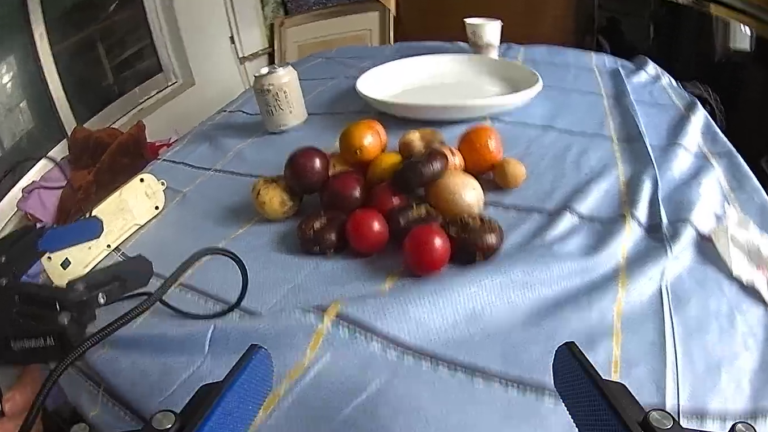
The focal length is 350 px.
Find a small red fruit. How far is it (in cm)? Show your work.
Location: (426, 246)
Edge pixels: (420, 225), (432, 272)
Size in pixels = √((432 - 420)² + (272 - 225)²) = 49 px
Actual size ≈ 3.0 cm
Distance from the camera = focal length × actual size / size in pixels = 350 × 3.0 / 49 = 21.4 cm
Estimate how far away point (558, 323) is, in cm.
18.8
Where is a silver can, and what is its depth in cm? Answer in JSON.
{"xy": [278, 93], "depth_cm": 40.3}
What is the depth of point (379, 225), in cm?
23.5
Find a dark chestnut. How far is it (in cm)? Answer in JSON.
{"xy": [322, 231], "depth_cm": 24.3}
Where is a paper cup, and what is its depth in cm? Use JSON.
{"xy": [483, 32], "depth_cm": 56.4}
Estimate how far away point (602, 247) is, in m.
0.227
